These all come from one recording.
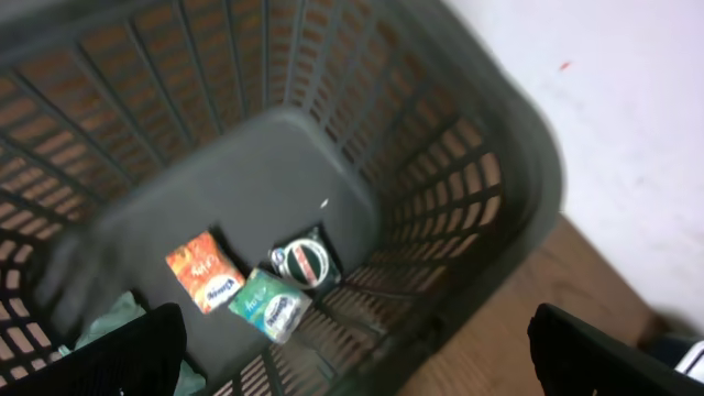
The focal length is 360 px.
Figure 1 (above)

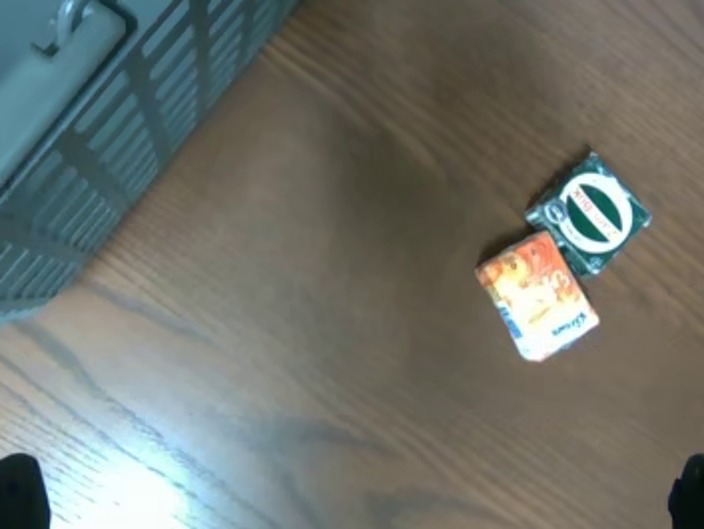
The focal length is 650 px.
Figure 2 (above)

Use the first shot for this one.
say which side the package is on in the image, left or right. left
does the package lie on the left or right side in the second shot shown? right
